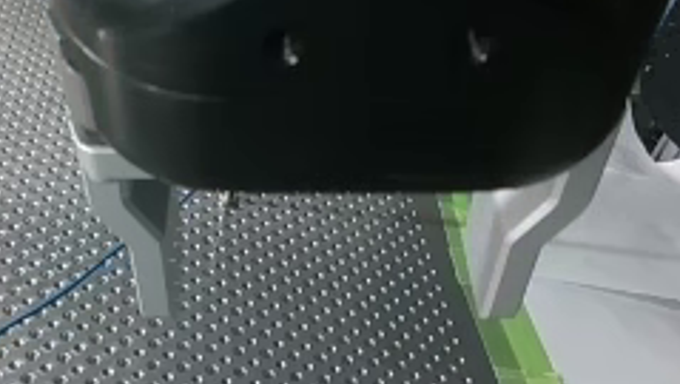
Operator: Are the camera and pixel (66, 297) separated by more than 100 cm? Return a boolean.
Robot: false
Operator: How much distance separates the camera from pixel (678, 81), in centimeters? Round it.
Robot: ~106 cm
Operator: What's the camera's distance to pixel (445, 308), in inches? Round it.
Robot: ~27 in
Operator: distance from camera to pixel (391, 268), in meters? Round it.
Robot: ~0.72 m
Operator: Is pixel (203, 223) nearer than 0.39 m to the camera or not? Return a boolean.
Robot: false
